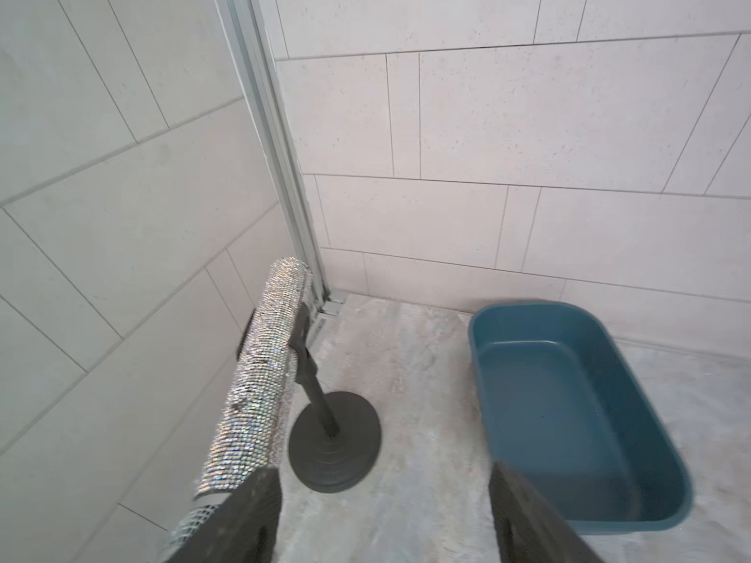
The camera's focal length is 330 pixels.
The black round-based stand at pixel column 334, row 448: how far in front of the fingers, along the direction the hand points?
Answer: 18.7 cm.
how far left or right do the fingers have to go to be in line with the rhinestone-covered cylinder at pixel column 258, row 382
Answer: Left by 7.5 cm.
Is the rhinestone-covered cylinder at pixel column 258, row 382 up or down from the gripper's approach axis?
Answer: Down.
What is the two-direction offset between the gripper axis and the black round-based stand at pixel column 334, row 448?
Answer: Left by 5.9 cm; down by 21.6 cm.
